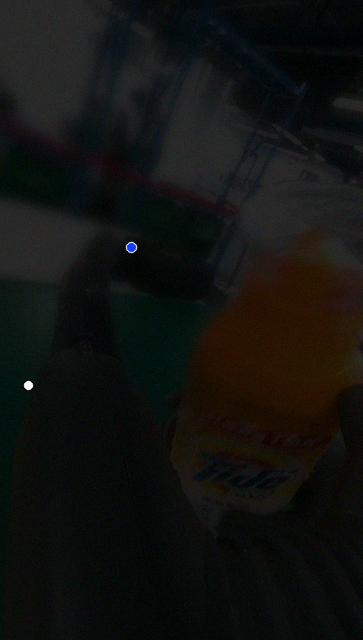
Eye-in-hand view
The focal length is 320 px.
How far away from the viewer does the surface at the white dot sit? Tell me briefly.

45.6 centimetres.

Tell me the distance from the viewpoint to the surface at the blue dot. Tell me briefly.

Around 91.9 centimetres.

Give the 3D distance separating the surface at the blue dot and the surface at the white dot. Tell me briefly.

Straight line: 55.1 centimetres.

